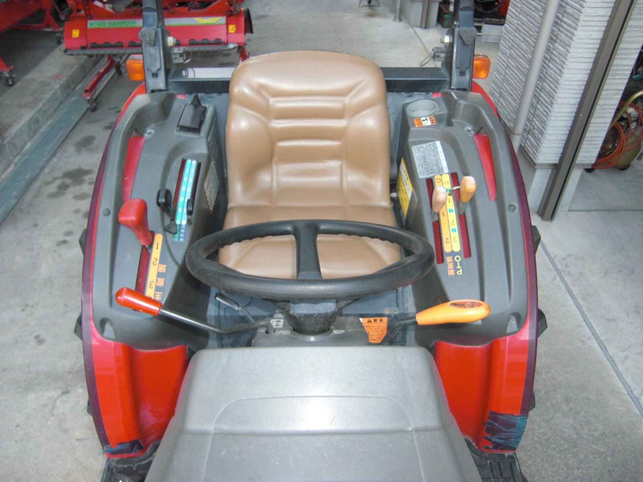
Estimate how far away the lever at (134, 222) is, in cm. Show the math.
Opposite edges: (133, 198), (144, 246)
Real size ≈ 11.1 cm
Size in pixels = √((144 - 133)² + (246 - 198)²) = 49 px
Focal length ≈ 520 px
Depth = focal length · real size / size in pixels = 520 · 11.1 / 49 = 117.8 cm
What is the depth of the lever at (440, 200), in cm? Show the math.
Opposite edges: (442, 186), (437, 212)
Real size ≈ 6.4 cm
Size in pixels = √((442 - 437)² + (212 - 186)²) = 26 px
Depth = focal length · real size / size in pixels = 520 · 6.4 / 26 = 128.0 cm
